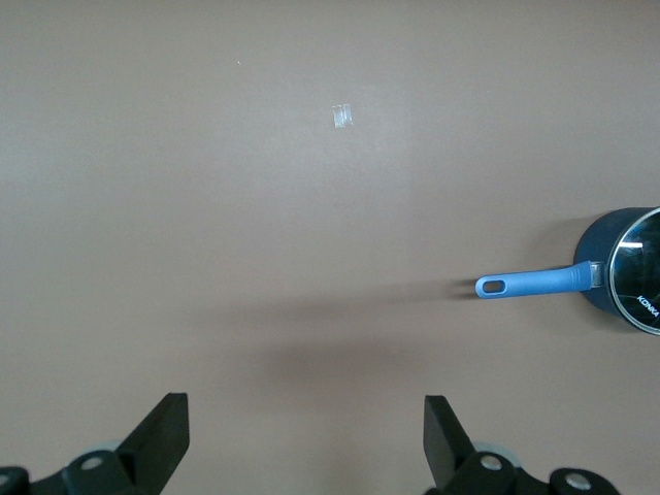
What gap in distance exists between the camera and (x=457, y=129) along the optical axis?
561 mm

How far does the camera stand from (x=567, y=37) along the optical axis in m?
0.547

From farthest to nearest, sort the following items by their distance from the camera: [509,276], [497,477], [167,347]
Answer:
[167,347] → [509,276] → [497,477]

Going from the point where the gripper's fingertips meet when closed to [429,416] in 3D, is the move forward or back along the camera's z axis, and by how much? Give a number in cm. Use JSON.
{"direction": "back", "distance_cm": 2.1}

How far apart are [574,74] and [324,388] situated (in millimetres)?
575

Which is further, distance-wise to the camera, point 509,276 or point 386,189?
point 386,189

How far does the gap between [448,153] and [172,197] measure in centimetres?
39.8

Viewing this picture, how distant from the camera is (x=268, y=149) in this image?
1.853 feet

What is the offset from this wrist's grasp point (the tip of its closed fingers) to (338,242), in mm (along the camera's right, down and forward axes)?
(18, -75, 414)

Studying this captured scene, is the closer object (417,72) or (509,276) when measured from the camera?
(509,276)

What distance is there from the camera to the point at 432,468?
140 mm

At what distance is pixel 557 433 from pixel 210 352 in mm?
541

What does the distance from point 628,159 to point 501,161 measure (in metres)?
0.182

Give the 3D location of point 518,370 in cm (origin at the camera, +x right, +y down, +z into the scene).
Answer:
(27.8, 17.8, 59.7)

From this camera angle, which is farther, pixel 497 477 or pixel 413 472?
pixel 413 472

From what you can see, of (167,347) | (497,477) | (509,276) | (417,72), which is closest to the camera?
(497,477)

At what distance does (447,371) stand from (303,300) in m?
0.240

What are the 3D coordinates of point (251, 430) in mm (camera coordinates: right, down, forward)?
(-126, 273, 609)

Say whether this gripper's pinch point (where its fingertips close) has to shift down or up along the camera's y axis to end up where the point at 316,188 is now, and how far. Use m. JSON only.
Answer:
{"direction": "up", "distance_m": 0.153}

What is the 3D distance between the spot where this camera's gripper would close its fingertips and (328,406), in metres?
0.473

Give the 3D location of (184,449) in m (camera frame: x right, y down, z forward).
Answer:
(-0.057, 0.076, 0.152)

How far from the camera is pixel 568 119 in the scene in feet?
1.836

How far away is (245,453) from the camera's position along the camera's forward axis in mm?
613

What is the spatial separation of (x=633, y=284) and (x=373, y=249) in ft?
1.088

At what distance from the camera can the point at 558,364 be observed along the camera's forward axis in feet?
1.954

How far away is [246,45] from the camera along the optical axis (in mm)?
549

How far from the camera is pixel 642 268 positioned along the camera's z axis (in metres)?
0.493
